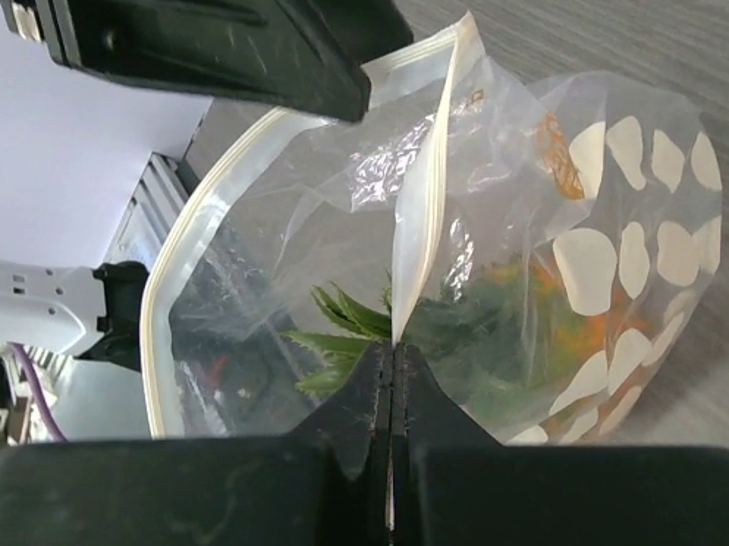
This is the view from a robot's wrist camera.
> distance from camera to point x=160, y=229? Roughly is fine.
Around 75cm
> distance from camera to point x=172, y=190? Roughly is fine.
Around 75cm
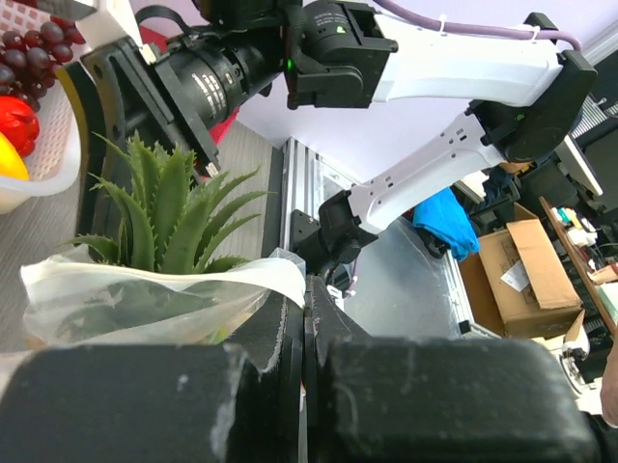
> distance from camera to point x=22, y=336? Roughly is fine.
Around 33cm
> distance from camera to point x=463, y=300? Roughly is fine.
Around 96cm
